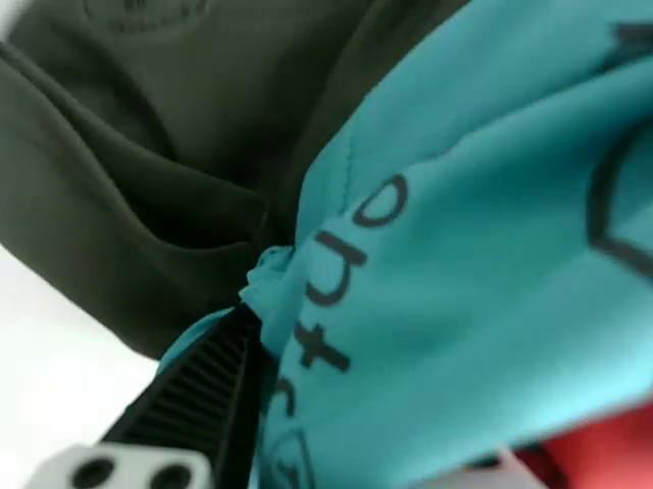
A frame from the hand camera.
<question>Need depth of the surface at <165, 388> from the camera.</question>
<answer>Roughly 9.2 centimetres from the viewpoint.</answer>
<question>If I drew a straight line from the surface at <77, 467> to the surface at <146, 455>, how long would it be?</question>
<answer>Approximately 1.0 centimetres.</answer>
<question>what depth is the surface at <146, 455> at</question>
<answer>Maybe 7.2 centimetres.</answer>
<question>Depth to the surface at <147, 424>, please.</question>
<answer>I'd say 8.4 centimetres.</answer>
<question>Not the pixel distance, the real one: how far is the surface at <109, 472> from the surface at <147, 424>?</question>
<answer>Somewhere around 1.3 centimetres.</answer>
<question>Can you estimate how far the surface at <165, 388> is from the surface at <188, 473>?</question>
<answer>Close to 2.4 centimetres.</answer>
<question>distance from camera to the surface at <108, 400>?</question>
<answer>The surface at <108, 400> sits about 21.8 centimetres away.</answer>
<question>Depth to the surface at <77, 467>, please.</question>
<answer>The camera is 7.0 centimetres from the surface at <77, 467>.</answer>
